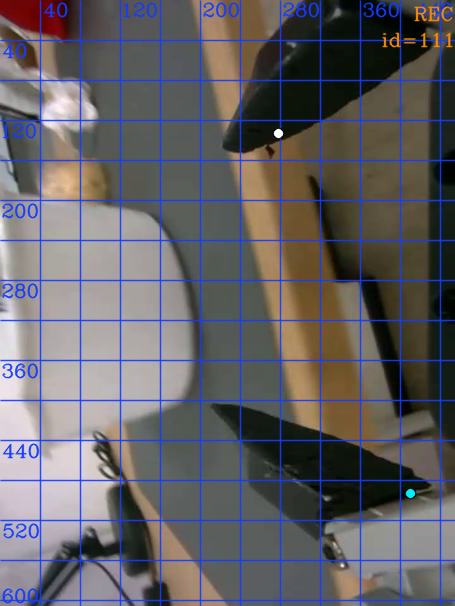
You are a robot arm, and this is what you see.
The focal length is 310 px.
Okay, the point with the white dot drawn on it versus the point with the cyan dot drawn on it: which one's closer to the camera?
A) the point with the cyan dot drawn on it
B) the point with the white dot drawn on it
A
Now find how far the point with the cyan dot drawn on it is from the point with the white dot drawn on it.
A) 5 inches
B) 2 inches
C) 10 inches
A
